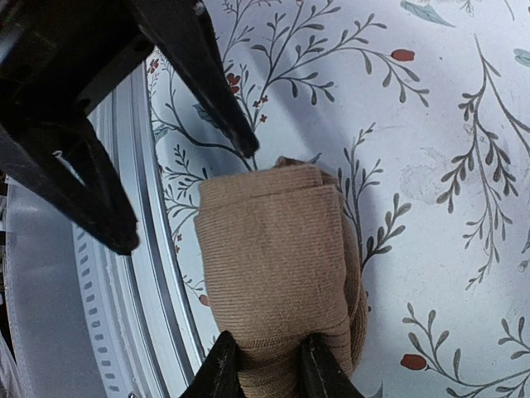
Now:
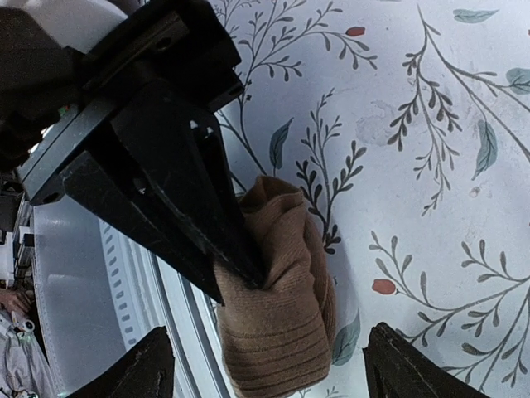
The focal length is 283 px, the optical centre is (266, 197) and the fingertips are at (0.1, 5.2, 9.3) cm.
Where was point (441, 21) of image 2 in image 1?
[501, 59]
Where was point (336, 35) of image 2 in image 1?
[379, 56]
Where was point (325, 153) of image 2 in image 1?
[360, 205]
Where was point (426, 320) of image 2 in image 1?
[454, 395]
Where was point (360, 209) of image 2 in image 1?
[397, 276]
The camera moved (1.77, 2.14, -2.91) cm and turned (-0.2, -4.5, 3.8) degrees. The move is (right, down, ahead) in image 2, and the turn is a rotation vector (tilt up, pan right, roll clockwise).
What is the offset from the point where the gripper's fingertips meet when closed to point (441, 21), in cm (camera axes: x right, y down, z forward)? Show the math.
Same point in image 1: (501, 59)
Lens distortion: too large to triangulate
Depth by eye ≈ 10.6 cm
Right of the camera ≈ 9.0 cm
Down from the camera ≈ -9.0 cm
Offset = (right, down, depth) - fingertips = (9.0, -9.0, 10.6) - (0.1, 5.2, 9.3) = (8.9, -14.2, 1.3) cm
If I closed now, would that point be between the fingertips? no
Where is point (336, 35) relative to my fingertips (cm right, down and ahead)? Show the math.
Same point in image 1: (379, 56)
Lens distortion: large, but it mostly cancels out here
With the camera's turn undone = (379, 56) rotated by (0.2, 4.5, -3.8) degrees = (396, 42)
Parallax in x = 396 - 336 = 60 px
Pixels from centre = 396 - 266 = 130 px
Depth = (focal length * move right - pixels from centre * move ahead) / parallax = (283 * 1.77 - 130 * (-2.91)) / 60 = (500.91 - (-378.3)) / 60 = 879.21 / 60 = 14.7 cm
Right of the camera ≈ 4.2 cm
Down from the camera ≈ -9.7 cm
Offset = (right, down, depth) - fingertips = (4.2, -9.7, 14.7) - (0.1, 5.2, 9.3) = (4.1, -14.9, 5.4) cm
If I closed now, would that point be between the fingertips? no
